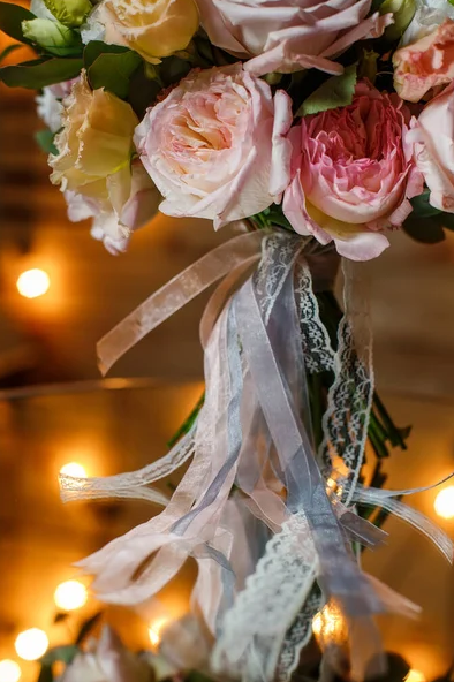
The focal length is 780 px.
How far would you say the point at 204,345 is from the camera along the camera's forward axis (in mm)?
818

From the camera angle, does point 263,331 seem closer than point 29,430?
Yes

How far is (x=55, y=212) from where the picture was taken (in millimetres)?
1415

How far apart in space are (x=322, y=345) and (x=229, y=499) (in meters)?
0.18

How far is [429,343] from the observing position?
1327mm

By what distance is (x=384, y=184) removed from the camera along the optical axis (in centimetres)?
57

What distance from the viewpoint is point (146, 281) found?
4.66 ft

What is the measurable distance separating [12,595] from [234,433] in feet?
0.79

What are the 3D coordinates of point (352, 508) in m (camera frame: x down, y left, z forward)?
(0.16, -0.12, 0.73)

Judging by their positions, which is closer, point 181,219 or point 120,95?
point 120,95

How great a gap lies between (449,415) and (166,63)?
59cm

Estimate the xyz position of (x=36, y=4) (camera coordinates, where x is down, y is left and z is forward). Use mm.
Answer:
(-288, 163, 663)

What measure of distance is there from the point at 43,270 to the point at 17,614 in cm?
89

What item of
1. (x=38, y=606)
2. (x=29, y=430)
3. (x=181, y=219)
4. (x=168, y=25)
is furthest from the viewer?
(x=181, y=219)

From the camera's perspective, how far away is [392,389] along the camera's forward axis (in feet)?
3.91

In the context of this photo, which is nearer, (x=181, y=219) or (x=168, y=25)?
(x=168, y=25)

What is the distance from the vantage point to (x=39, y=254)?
143cm

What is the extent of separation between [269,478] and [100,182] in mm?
324

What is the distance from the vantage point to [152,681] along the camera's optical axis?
1.67ft

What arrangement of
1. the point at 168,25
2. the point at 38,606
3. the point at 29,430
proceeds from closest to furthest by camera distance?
the point at 168,25 → the point at 38,606 → the point at 29,430

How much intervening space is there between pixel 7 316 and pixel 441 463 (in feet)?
2.88

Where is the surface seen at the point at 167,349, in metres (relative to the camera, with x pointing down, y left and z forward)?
(0.02, 0.11, 1.44)

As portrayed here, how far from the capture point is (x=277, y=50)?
539 mm
